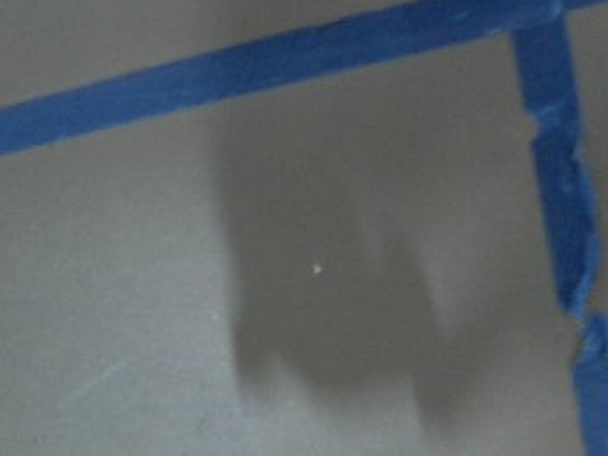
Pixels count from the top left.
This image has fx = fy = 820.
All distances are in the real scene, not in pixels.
d(pixel 208,348, pixel 218,341) - 0.003 m
pixel 578,139 distance from viewpoint - 0.162 m
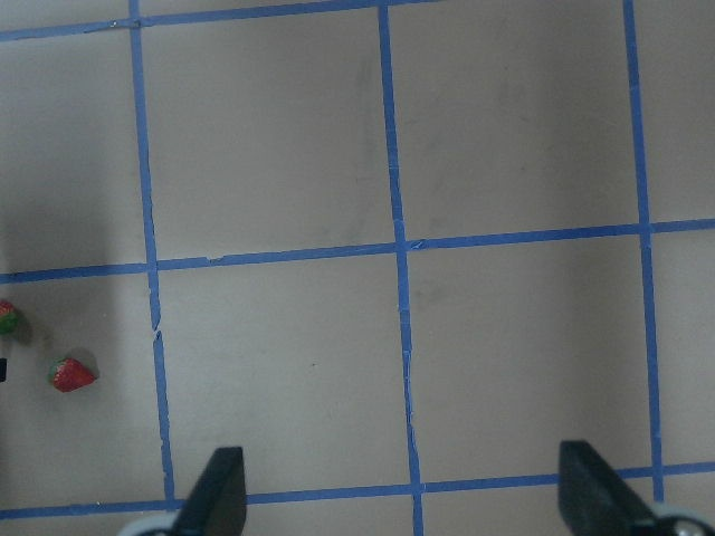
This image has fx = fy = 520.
d(pixel 444,161, pixel 435,309) - 0.144 m
pixel 444,161 distance from viewpoint - 0.498 m
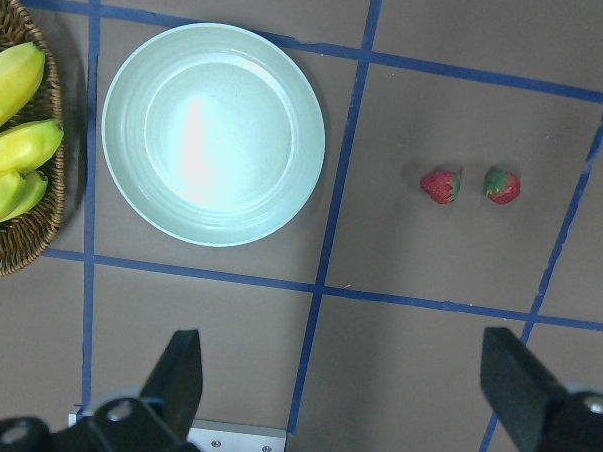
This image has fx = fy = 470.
d(pixel 39,320, pixel 72,252) - 0.092 m
pixel 57,19 distance from viewpoint - 0.402 m
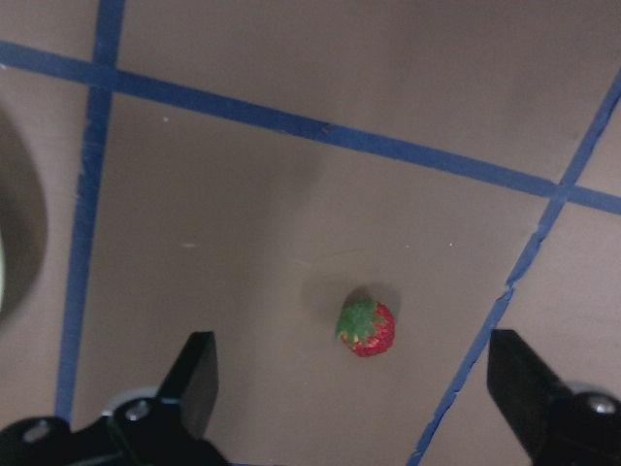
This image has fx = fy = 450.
d(pixel 95,80, pixel 461,418) - 0.301 m
pixel 95,80 distance from viewpoint - 0.191 m
